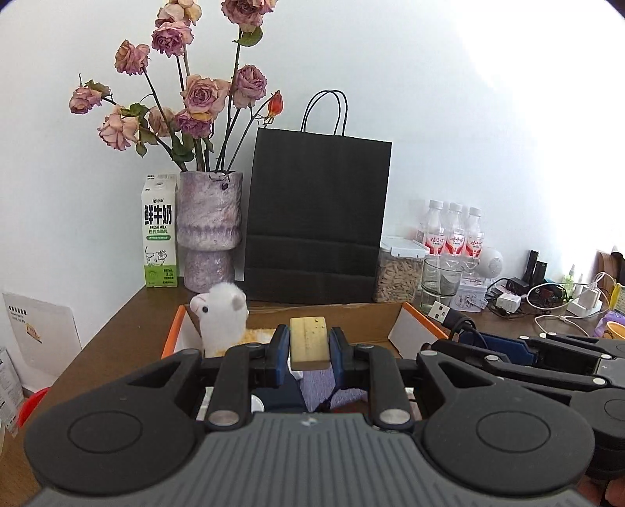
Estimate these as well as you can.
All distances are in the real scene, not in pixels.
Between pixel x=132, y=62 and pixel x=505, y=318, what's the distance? The distance is about 90.5cm.
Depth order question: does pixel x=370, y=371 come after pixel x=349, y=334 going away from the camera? No.
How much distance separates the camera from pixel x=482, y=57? The depth is 53.8cm.
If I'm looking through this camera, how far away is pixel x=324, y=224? Roughly 53.7cm from the viewpoint.
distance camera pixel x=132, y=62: About 33.3cm from the camera.
